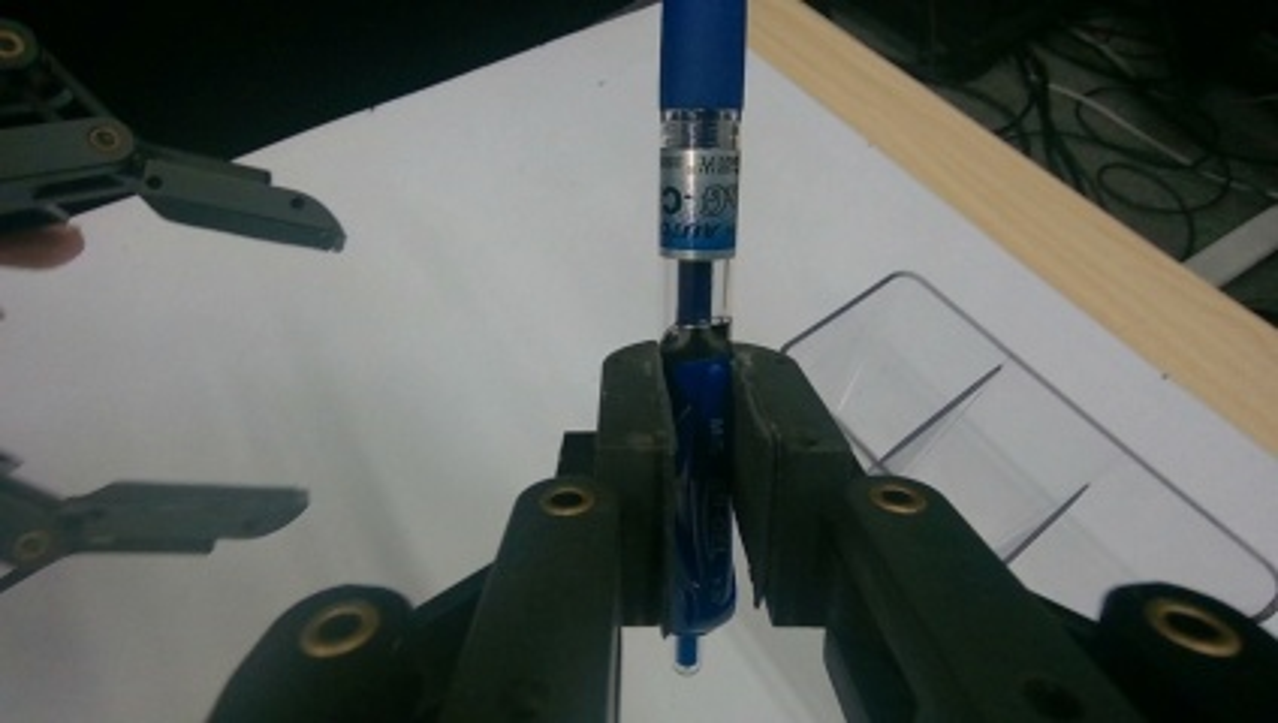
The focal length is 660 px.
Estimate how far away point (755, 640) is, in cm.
25.0
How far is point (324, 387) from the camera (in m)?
0.308
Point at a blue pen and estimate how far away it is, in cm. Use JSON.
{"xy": [703, 459], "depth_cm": 9.8}
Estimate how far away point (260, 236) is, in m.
0.157
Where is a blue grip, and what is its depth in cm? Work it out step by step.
Position in the image: (715, 43)
Endpoints: (661, 55), (742, 55)
Span in the image = 742 - 661 = 81 px
Real span: about 1.1 cm
Distance = focal length * real span / span in the image = 660 * 1.1 / 81 = 9.0 cm
